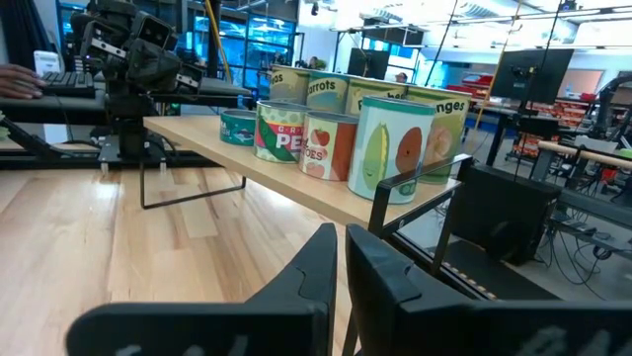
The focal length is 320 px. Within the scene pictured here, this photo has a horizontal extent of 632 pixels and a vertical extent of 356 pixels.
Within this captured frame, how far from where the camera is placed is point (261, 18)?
169.12 inches

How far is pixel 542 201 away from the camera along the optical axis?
201.1 cm

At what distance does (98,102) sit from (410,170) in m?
1.030

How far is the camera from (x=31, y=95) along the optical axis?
2.808ft

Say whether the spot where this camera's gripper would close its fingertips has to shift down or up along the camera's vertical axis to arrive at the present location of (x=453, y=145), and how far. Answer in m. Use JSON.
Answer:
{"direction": "up", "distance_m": 0.054}

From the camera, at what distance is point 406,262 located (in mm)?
75

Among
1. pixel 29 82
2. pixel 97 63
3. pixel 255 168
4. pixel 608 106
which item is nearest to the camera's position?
pixel 255 168

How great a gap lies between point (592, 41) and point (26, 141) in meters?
5.552

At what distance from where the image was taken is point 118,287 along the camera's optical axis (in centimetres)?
34.3

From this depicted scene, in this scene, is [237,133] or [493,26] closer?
[237,133]

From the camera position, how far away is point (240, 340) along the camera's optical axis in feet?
0.117

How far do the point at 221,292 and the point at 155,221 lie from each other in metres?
0.197

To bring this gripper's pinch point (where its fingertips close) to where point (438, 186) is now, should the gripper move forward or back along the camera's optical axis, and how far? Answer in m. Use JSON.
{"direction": "forward", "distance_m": 0.243}

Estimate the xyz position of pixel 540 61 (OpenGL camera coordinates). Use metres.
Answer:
(1.844, 0.955, -2.579)

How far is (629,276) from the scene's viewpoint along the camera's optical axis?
2282mm

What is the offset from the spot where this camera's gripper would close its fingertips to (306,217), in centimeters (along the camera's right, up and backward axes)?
(-2.4, -4.9, -46.6)

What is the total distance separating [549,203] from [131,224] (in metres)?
2.364

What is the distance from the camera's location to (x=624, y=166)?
2002mm

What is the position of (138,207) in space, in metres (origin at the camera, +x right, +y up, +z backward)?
(-0.285, -0.045, -0.519)

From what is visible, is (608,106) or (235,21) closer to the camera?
(608,106)

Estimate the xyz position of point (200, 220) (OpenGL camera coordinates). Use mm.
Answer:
(-180, -65, -509)

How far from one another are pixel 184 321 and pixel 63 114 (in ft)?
3.615

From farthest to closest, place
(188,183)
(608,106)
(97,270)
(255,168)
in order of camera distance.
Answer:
(608,106), (188,183), (97,270), (255,168)

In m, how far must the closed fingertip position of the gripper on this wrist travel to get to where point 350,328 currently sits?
0.203

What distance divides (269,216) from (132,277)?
0.237 m

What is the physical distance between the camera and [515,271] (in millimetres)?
2118

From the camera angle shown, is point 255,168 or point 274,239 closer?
point 255,168
